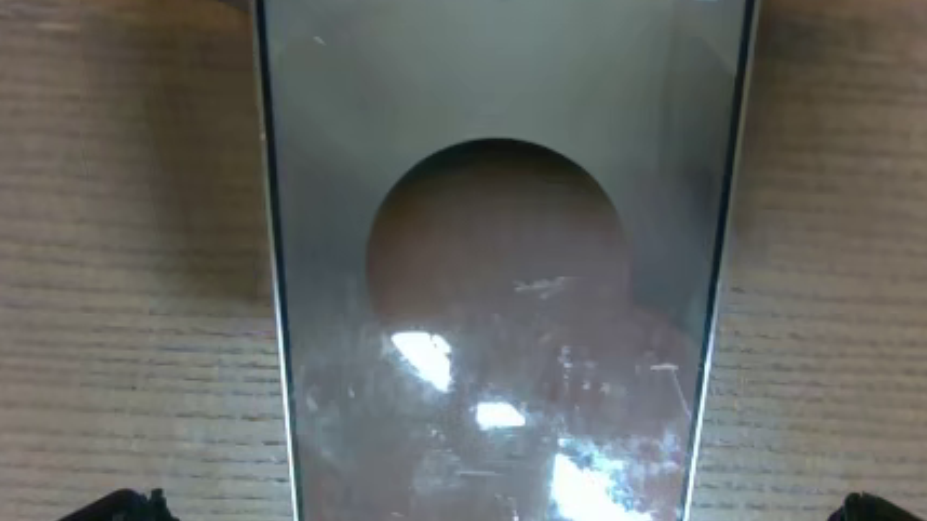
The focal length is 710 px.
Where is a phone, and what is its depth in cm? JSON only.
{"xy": [502, 83], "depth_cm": 11.0}
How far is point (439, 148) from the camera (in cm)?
11.3
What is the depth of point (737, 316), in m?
0.136
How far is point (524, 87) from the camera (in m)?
0.110
